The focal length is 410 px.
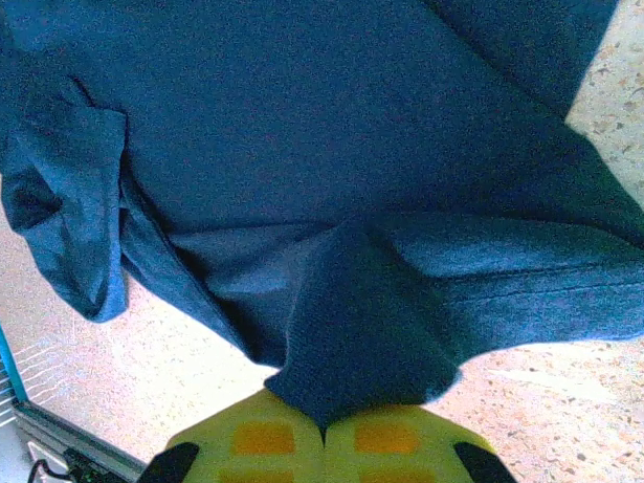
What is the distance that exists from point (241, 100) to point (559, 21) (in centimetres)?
15.3

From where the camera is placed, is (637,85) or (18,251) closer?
(637,85)

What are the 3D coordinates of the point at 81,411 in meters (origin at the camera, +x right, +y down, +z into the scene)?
(-0.317, 0.223, 0.530)

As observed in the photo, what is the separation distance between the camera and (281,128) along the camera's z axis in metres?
0.216

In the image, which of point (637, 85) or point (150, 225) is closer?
point (637, 85)

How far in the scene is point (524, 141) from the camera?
155mm

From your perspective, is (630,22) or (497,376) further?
(497,376)

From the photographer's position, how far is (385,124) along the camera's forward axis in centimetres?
18.4

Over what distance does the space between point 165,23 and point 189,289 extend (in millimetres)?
169

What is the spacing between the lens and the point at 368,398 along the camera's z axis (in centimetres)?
7.8

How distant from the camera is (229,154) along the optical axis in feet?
0.794

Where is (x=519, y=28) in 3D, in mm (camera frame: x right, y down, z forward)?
(71, -76, 146)

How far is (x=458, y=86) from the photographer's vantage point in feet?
0.534

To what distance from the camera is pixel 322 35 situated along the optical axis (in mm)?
189

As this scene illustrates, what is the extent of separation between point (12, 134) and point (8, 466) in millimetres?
683

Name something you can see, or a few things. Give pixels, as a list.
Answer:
- navy t-shirt [359, 314]

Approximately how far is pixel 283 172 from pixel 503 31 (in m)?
0.121

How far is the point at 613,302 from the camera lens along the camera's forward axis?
0.141 meters
